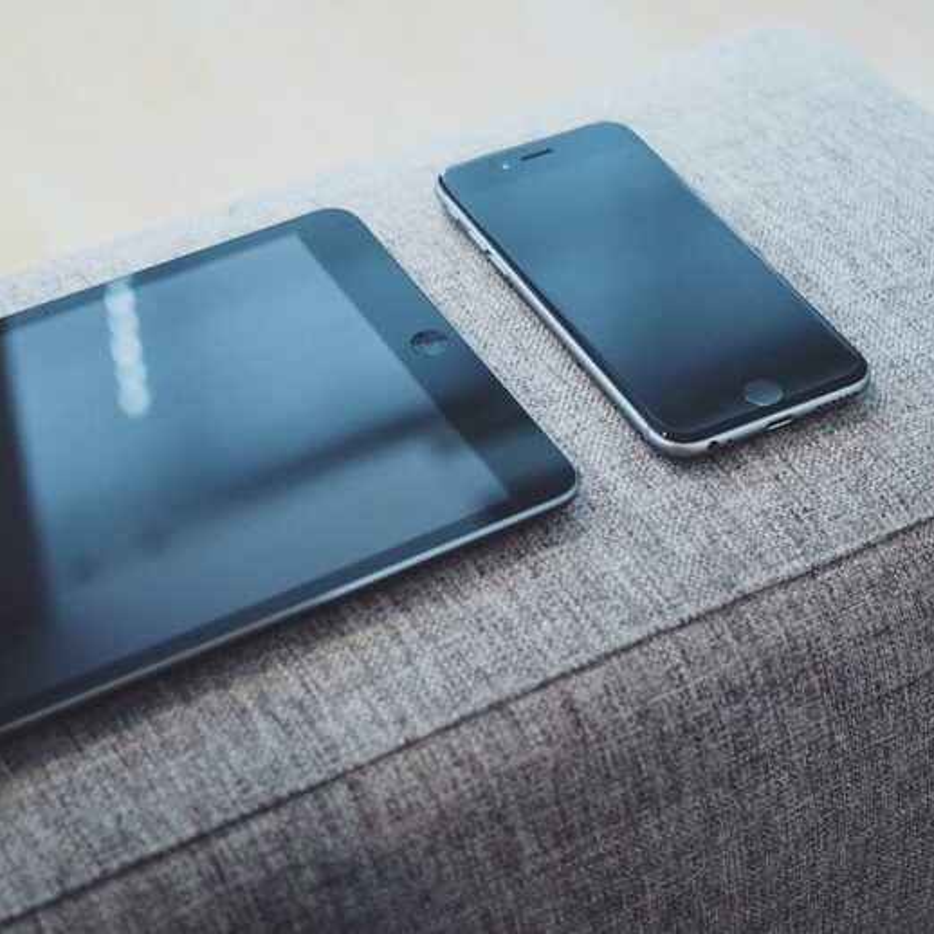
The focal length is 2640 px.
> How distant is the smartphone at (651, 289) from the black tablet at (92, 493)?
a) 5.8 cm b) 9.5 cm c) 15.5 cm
c
